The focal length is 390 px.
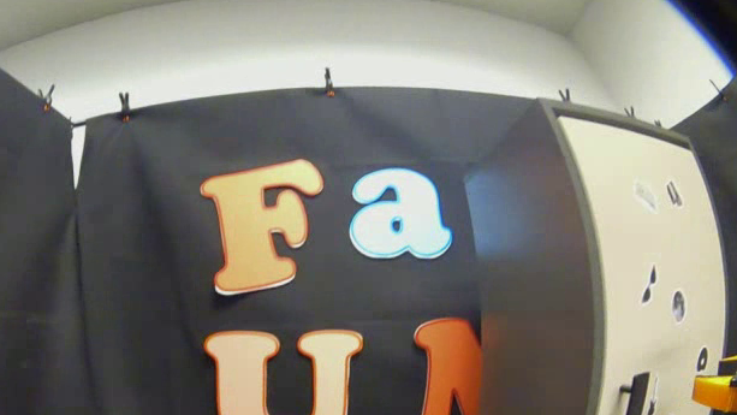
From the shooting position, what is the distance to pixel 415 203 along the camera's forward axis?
0.91 meters

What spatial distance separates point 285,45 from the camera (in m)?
1.42

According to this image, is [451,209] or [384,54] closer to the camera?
[451,209]

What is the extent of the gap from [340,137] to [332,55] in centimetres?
65.9

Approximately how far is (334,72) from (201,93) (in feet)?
1.32

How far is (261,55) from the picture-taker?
134.6cm

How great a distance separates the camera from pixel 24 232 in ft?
1.77

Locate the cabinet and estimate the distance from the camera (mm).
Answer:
(525, 330), 518 mm

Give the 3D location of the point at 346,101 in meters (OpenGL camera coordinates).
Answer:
(-0.038, 0.329, -1.034)

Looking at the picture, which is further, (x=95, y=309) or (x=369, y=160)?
(x=369, y=160)

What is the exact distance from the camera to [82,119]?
917 millimetres

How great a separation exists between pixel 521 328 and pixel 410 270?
34.6cm

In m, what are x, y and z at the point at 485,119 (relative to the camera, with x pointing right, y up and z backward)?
(0.366, 0.301, -1.091)

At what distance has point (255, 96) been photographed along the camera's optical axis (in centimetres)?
101.2

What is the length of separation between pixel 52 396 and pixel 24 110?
76.5 centimetres

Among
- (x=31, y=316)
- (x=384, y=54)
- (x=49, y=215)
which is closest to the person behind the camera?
(x=31, y=316)

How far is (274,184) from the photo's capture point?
0.89 metres

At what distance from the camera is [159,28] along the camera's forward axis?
1.39 m
